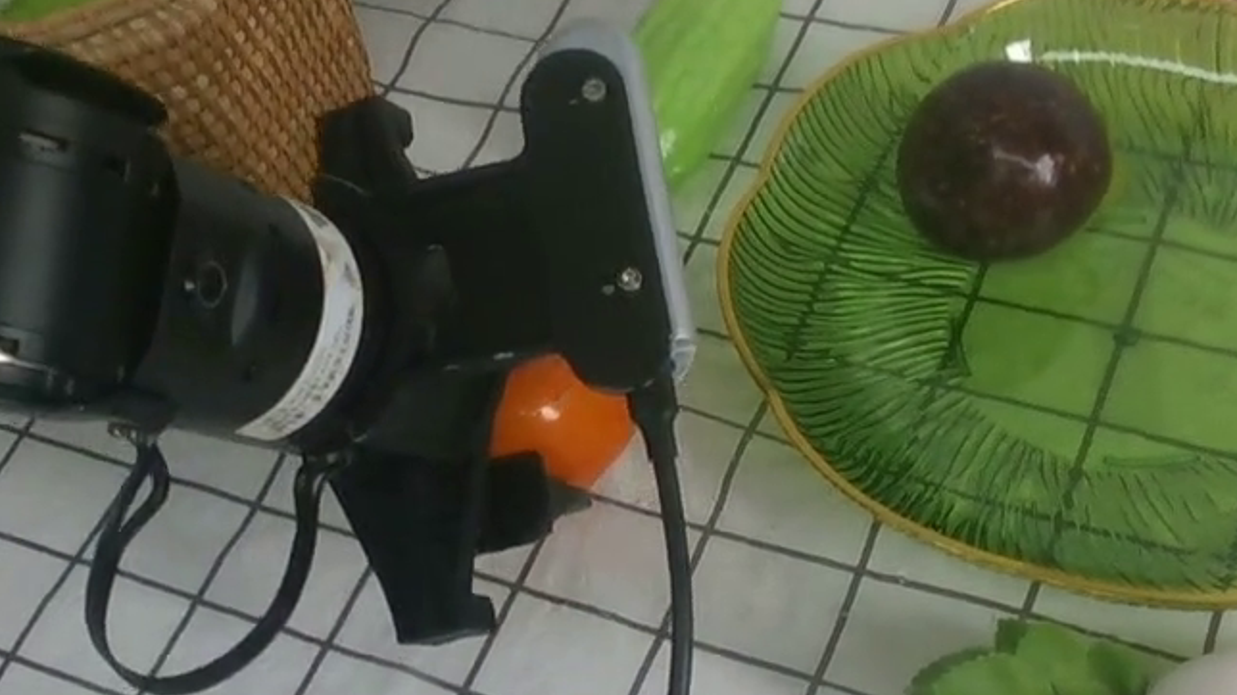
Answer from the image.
Q1. Which way does the mangosteen need to move, left or right, to be horizontally centred in the photo?
A: left
B: right
A1. A: left

Q2. Is the mangosteen under 4 centimetres across?
A: No
B: Yes
A2. A: No

